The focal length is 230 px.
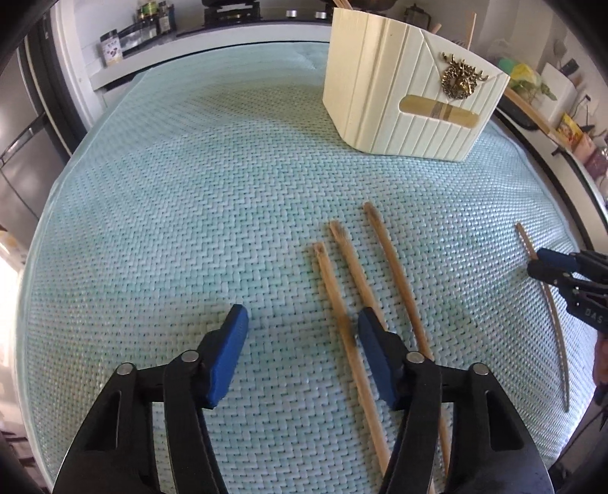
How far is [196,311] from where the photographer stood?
12.1 cm

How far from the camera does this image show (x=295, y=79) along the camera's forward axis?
0.28 m

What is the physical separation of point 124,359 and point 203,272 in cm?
7.9

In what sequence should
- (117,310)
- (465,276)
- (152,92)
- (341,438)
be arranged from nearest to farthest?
1. (341,438)
2. (117,310)
3. (465,276)
4. (152,92)

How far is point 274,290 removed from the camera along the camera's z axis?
13.1cm

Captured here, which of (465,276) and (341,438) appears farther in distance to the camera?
(465,276)

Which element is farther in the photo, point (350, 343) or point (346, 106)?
point (346, 106)

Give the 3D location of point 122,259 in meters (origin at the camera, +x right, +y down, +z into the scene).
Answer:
(-0.128, 0.006, 0.132)

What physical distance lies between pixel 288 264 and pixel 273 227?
2.7 centimetres

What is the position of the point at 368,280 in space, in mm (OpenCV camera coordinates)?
(40, 17, 136)

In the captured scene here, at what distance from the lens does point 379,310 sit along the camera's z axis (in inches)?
4.91

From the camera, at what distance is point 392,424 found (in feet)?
0.31

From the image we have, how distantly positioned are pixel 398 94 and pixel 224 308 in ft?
0.62

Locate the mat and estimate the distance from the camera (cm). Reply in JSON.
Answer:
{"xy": [160, 213], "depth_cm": 15.2}

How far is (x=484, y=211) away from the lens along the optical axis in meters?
0.17

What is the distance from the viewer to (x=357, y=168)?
18.4 centimetres

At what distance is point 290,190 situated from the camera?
167 millimetres

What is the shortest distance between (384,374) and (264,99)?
0.952 feet
